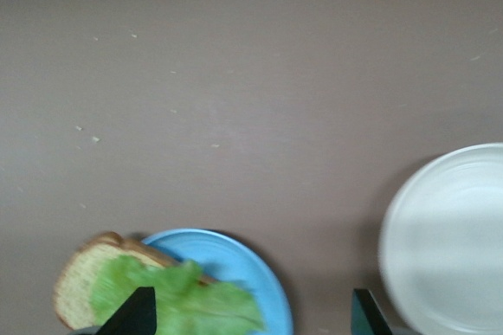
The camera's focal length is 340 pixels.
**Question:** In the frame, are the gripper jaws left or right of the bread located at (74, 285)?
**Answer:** Right.

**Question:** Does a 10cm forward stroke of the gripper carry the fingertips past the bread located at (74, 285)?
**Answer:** No.

